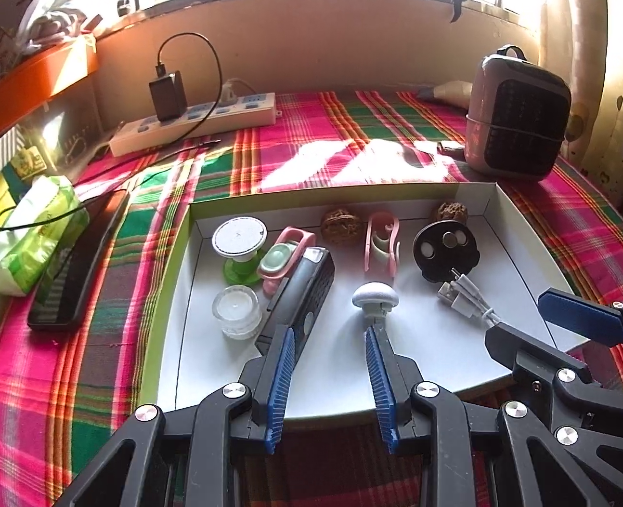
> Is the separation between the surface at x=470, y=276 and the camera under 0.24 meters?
Yes
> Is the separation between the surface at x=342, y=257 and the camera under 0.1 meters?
No
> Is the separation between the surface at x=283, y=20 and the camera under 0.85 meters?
Yes
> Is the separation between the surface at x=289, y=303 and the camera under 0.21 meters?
Yes
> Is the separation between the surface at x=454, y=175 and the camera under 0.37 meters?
Yes
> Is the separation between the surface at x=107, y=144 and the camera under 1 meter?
Yes
